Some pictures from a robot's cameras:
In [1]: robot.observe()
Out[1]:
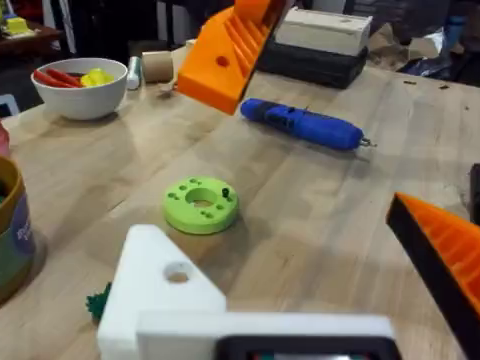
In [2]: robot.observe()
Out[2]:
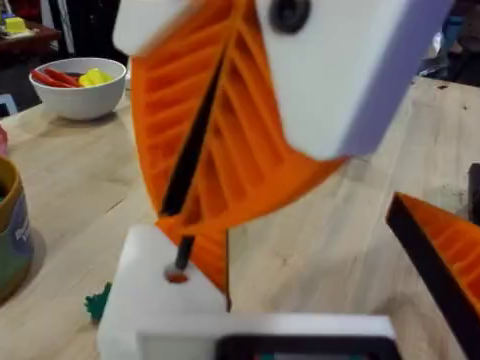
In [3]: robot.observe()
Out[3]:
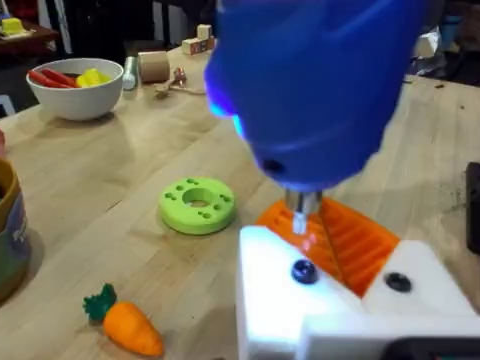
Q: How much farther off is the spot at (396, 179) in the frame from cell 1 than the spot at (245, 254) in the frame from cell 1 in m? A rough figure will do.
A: 0.13 metres
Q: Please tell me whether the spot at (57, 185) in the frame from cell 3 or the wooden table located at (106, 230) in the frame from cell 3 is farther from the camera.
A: the spot at (57, 185) in the frame from cell 3
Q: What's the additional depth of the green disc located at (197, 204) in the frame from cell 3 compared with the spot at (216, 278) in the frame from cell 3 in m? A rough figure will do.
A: 0.08 metres
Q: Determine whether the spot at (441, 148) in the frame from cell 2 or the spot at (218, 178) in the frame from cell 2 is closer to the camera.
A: the spot at (218, 178) in the frame from cell 2
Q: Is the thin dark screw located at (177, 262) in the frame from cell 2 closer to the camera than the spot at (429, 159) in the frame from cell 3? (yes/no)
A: yes
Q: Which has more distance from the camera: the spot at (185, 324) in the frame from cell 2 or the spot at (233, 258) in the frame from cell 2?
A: the spot at (233, 258) in the frame from cell 2
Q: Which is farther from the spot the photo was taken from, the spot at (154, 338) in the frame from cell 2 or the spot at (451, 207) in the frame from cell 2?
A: the spot at (451, 207) in the frame from cell 2
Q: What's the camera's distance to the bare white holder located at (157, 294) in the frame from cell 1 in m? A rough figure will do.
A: 0.13 metres
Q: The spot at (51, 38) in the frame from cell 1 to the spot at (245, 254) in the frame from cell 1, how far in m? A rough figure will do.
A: 1.40 metres
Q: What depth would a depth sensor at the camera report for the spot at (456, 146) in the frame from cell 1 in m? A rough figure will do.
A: 0.61 metres
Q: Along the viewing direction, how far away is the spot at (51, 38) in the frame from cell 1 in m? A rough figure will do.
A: 1.39 metres
